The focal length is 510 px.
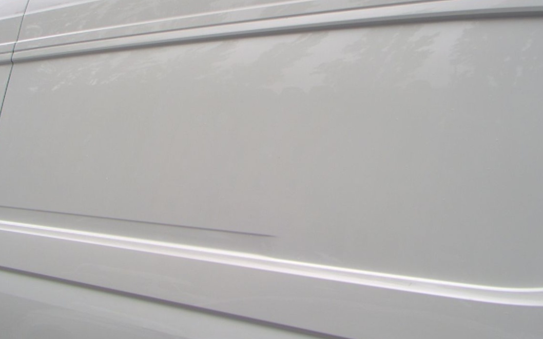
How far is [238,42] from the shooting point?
1500mm

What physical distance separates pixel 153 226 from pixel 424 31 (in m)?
0.89

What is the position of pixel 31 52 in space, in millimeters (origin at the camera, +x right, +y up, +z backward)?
(-1057, 493, -2254)

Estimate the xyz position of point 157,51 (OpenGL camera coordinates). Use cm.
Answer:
(-38, 37, -173)

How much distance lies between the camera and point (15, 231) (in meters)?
2.04

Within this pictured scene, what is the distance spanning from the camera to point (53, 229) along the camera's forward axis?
194 centimetres

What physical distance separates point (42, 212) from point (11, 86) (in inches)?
25.3

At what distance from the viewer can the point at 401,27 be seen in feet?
3.95

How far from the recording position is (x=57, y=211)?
77.7 inches

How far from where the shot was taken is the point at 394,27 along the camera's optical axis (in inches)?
47.7

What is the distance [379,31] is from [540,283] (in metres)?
0.63

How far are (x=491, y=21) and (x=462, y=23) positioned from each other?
2.3 inches

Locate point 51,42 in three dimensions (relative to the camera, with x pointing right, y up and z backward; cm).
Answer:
(-96, 52, -222)

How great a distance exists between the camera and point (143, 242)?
1.76 metres

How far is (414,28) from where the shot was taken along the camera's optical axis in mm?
1175

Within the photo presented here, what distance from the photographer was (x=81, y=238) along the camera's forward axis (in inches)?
68.4
